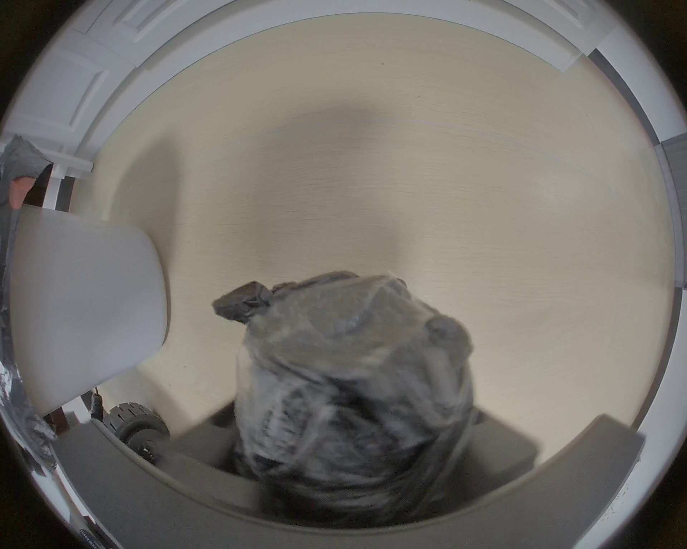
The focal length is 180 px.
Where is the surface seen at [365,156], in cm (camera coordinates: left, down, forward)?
(-1.9, -10.4, 14.4)

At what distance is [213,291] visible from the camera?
168 millimetres

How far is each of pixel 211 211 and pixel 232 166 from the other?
0.173 feet

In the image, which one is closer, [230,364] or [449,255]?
[449,255]

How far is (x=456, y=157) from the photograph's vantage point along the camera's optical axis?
13.3 cm

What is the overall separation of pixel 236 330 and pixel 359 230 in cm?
15.2

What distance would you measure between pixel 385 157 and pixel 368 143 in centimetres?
2.0

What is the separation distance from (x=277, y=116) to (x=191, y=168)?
0.125 meters

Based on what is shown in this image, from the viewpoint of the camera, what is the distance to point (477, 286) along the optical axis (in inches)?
5.34

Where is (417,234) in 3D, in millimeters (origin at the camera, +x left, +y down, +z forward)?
(-59, -33, 141)

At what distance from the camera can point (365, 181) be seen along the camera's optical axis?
0.145m

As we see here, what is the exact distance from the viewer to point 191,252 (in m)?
0.171

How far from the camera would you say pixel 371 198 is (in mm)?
145

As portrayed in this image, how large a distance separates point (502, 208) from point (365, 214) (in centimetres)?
12.6

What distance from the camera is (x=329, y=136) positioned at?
5.78 inches

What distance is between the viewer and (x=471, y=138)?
0.422ft

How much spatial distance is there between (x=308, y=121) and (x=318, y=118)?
0.033 feet

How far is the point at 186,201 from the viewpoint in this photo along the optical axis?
17.1 cm

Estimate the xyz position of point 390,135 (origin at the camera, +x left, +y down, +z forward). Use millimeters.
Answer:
(-42, -125, 140)

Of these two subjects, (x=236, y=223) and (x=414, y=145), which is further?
(x=236, y=223)
